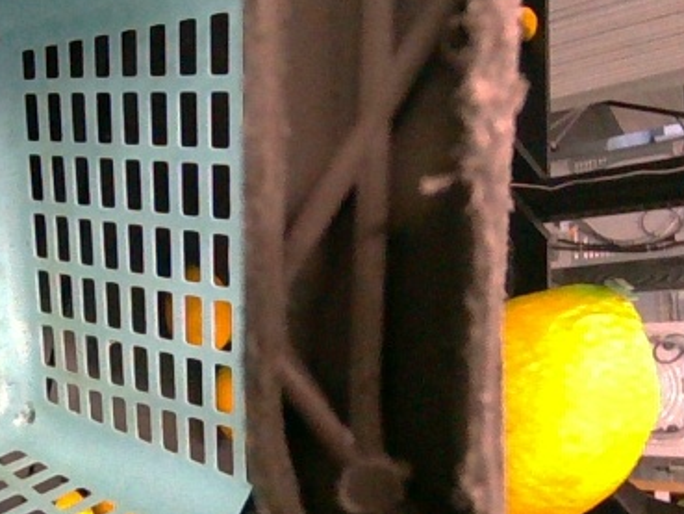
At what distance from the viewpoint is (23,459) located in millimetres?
327

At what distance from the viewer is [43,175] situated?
329 millimetres

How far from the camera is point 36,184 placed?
1.154ft

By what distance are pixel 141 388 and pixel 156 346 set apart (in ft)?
0.087

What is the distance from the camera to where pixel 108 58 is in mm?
302

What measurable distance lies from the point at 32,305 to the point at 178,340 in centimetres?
9.5

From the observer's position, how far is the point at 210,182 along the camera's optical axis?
0.281 meters

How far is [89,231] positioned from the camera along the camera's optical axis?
340mm

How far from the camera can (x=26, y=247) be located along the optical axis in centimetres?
34.3

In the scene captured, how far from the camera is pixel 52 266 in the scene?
0.339 m

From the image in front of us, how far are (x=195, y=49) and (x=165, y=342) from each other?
0.121 metres

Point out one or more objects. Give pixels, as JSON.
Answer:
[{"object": "brown handle", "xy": [382, 273]}]

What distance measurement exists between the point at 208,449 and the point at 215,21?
176 millimetres

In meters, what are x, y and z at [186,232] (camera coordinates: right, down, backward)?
(-0.063, -0.010, -0.292)

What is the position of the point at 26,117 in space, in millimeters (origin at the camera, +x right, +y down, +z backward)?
(-145, -64, -329)
